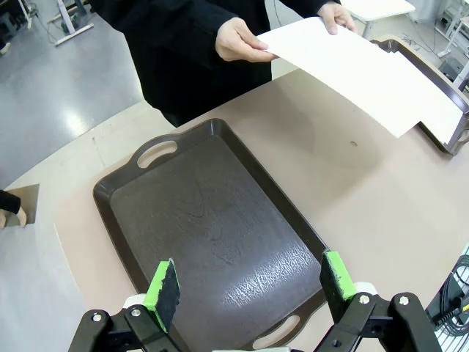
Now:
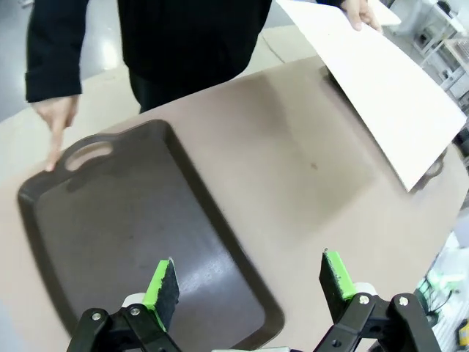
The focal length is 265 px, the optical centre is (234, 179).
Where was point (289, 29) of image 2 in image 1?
hidden
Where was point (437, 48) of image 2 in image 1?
[459, 29]
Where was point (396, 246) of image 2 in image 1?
[439, 211]
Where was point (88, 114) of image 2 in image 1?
[139, 137]
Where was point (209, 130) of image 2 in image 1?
[259, 124]
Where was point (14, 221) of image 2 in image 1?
[90, 217]
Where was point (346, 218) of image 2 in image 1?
[388, 187]
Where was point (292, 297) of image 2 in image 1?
[347, 260]
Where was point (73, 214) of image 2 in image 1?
[147, 204]
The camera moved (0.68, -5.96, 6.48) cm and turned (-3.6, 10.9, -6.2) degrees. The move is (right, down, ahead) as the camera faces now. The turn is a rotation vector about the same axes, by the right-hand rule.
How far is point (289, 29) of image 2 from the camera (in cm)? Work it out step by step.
Same point in image 1: hidden, so can't triangulate
Estimated depth: about 211.0 cm
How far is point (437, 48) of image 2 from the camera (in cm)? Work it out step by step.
Same point in image 1: (459, 29)
Lens distortion: too large to triangulate
Estimated depth: about 220.0 cm
